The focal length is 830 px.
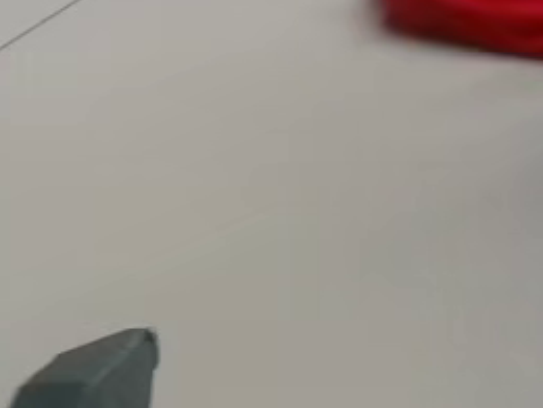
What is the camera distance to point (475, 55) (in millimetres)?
449

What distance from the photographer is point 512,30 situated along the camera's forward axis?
444 mm

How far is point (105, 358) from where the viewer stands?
3.33 inches

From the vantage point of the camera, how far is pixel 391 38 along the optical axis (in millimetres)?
461

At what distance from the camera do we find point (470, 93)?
40.6cm
